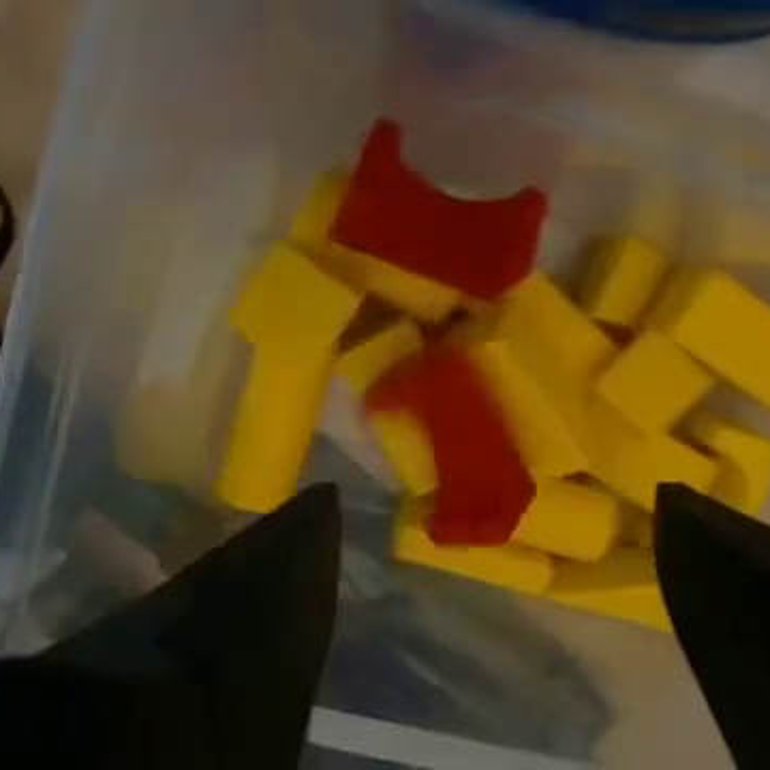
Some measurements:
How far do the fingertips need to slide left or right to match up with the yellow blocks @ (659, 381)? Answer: Right: 7.0 cm.
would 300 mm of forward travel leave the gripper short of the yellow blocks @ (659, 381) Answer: No.
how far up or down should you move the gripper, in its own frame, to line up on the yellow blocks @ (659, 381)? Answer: Down: 2.8 cm.
